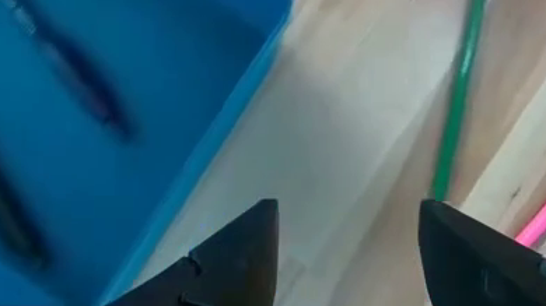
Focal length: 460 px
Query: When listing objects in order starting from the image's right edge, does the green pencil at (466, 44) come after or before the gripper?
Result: before
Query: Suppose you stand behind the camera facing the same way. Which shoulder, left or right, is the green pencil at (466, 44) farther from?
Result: left
